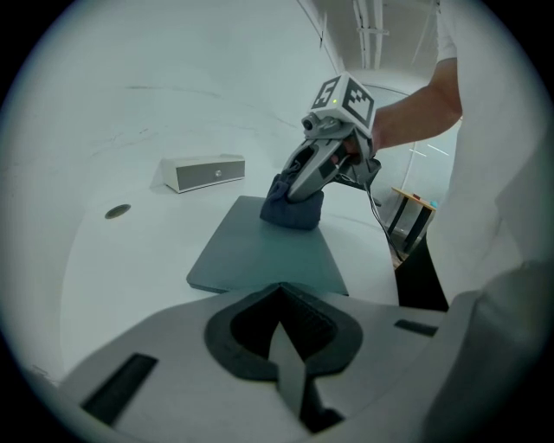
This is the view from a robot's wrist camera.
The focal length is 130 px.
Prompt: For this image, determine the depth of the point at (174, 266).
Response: 11.5 centimetres.

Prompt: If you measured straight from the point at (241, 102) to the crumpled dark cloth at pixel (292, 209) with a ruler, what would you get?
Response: 55.6 centimetres.

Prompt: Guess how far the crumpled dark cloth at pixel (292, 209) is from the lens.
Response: 17.6 centimetres.

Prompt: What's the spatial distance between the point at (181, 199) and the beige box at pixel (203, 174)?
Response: 10.0 centimetres.

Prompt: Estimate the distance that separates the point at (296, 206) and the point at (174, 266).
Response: 16.4 centimetres.

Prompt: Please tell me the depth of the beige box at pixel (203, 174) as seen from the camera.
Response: 31.4 centimetres.

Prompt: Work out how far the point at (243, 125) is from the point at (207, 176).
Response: 32.9 centimetres.

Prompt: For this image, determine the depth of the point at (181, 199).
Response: 25.4 centimetres.

